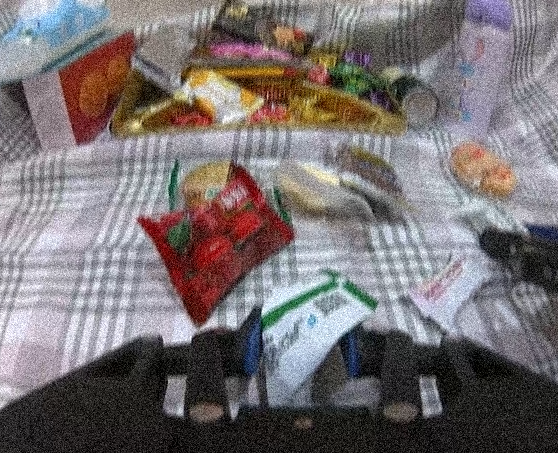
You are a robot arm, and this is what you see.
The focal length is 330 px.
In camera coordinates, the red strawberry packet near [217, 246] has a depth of seventeen centimetres.
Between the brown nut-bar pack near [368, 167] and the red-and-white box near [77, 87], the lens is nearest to the brown nut-bar pack.
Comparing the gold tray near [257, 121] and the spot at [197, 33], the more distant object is the spot at [197, 33].
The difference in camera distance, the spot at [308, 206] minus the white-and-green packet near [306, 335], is eleven centimetres.
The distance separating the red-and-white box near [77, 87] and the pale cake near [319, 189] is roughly twenty-six centimetres.
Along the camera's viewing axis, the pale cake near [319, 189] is twenty-two centimetres out.
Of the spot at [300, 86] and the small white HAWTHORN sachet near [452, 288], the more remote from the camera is the spot at [300, 86].
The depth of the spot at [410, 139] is twenty-nine centimetres.
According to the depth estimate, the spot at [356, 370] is ten centimetres from the camera.
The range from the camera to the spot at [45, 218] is twenty-two centimetres.
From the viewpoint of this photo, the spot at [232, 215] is seventeen centimetres away.
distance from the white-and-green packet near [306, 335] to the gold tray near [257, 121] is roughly twenty-two centimetres
